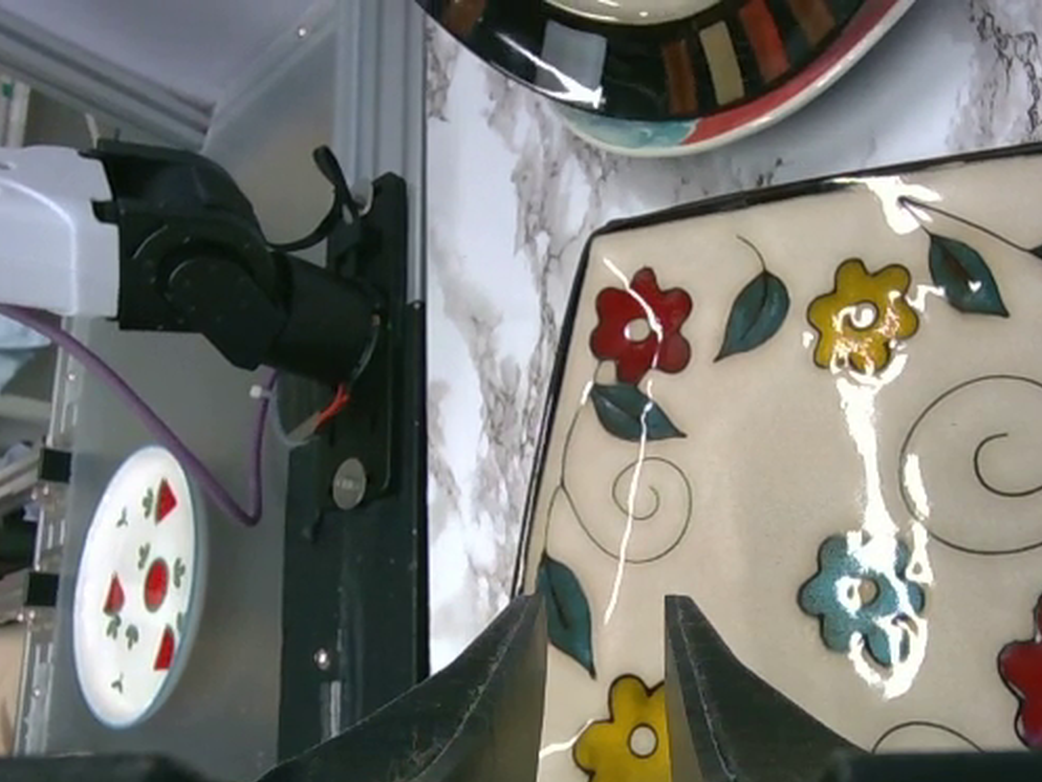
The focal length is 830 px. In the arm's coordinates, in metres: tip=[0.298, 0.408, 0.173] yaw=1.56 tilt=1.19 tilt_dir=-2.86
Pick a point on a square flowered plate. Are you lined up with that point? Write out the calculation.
Square flowered plate: at (946, 424)
Going straight down, the gripper lands at: (830, 642)
Offset right in the image: about 0.036 m
Offset up in the image: about 0.055 m
Image right, in the arm's axes = (cos(yaw), sin(yaw)) = (cos(1.56), sin(1.56)) = (0.011, 1.000)
Image up, in the arm's axes = (-sin(yaw), cos(yaw)) = (-1.000, 0.011)
Move = offset right * image right + offset up * image up = 0.036 * (0.011, 1.000) + 0.055 * (-1.000, 0.011) = (-0.055, 0.037) m
New position = tip + move = (0.298, 0.408) + (-0.055, 0.037) = (0.243, 0.445) m
Distance to move = sqrt((-0.055)^2 + 0.037^2) = 0.066 m
Lined up (within 0.02 m)? 0.066 >= 0.02, so no
